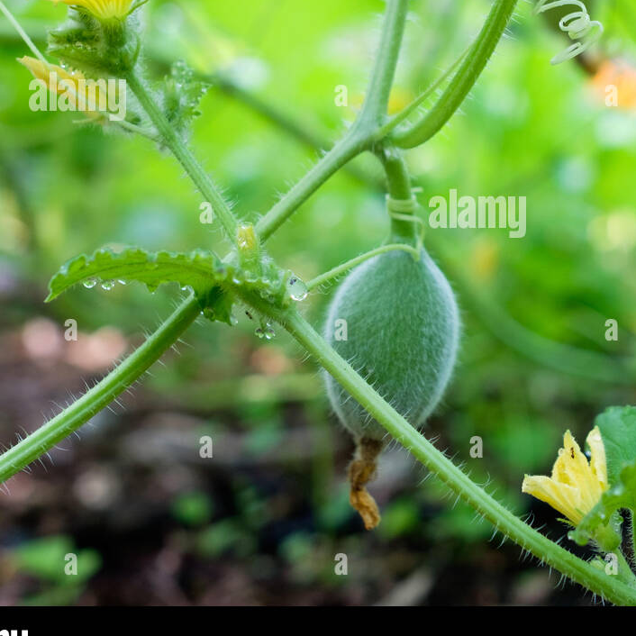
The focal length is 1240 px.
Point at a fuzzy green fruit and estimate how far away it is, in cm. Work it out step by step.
Pixel: (394, 338)
Opposite edges: (379, 438), (405, 253)
Span in pixels = sqrt((405 - 379)^2 + (438 - 253)^2) = 187 px
True span: about 4.3 cm
Depth = focal length * true span / span in pixels = 1240 * 4.3 / 187 = 28.5 cm
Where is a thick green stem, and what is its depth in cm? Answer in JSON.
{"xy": [454, 473], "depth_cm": 25.0}
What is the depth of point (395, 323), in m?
0.285
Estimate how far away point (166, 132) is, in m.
0.263
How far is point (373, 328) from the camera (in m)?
0.284
